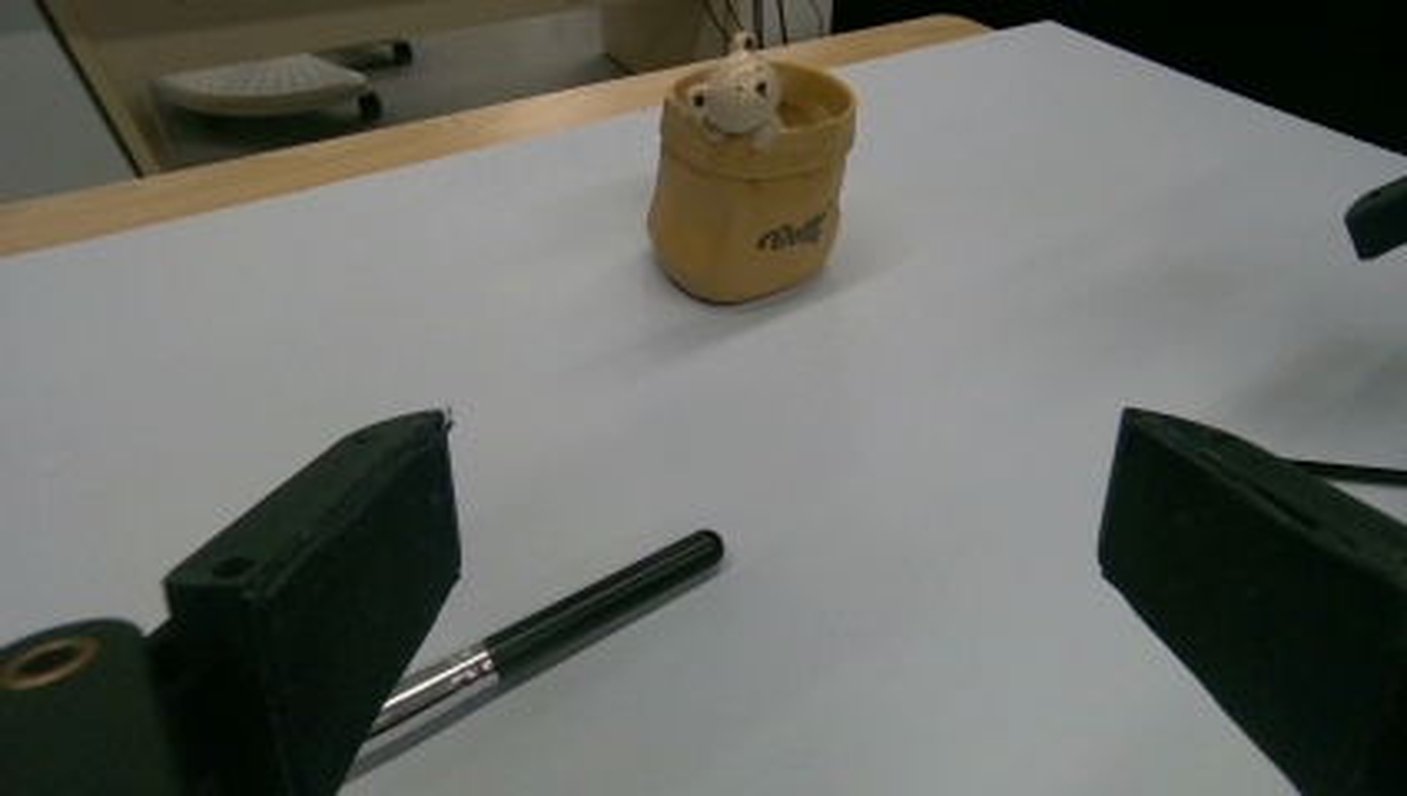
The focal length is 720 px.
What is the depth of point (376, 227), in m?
0.34
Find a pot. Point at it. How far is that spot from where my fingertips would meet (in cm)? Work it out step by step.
Where the fingertips would meet: pixel (766, 446), depth ≈ 11.4 cm
Pot: pixel (751, 200), depth ≈ 27.8 cm
Forward = object depth - fingertip depth = 27.8 - 11.4 = 16.4 cm
Right of the fingertips ≈ 0.8 cm
Down from the fingertips ≈ -8.4 cm
Distance = √(forward² + right² + down²) = √(16.4² + 0.8² + (-8.4)²) = 18.4 cm
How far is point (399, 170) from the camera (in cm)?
38.3
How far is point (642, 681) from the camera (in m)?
0.20
